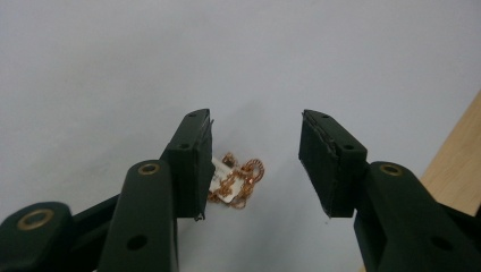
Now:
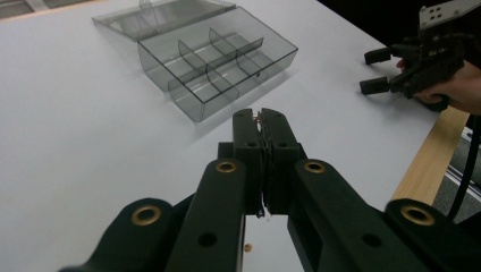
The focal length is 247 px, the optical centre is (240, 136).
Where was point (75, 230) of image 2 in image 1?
out of view
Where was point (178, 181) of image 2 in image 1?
[122, 53]
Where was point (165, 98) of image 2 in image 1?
out of view
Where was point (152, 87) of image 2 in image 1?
out of view
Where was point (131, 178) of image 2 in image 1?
[33, 43]
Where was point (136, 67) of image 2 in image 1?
out of view
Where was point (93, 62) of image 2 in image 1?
out of view
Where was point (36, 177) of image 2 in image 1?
out of view
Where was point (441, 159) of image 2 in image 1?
out of view
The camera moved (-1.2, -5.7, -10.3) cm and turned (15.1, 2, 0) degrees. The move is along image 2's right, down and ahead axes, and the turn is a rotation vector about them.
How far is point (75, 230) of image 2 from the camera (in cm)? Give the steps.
Match in image 1: out of view, so can't triangulate
Depth by eye ≈ 20.8 cm
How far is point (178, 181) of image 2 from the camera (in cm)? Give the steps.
Match in image 1: (122, 53)
Lens distortion: small
Without the rotation = (122, 53) rotated by (-15.1, -2, 0) degrees = (118, 120)
Parallax in y = 120 - 181 = -61 px
Pixels from centre = 120 - 136 = -16 px
Depth = (focal length · move down - pixels from centre · move ahead) / parallax = (247 · (-5.7) - (-16) · (-10.3)) / (-61) = (-1407.9 - 164.8) / (-61) = -1572.7 / (-61) = 25.8 cm
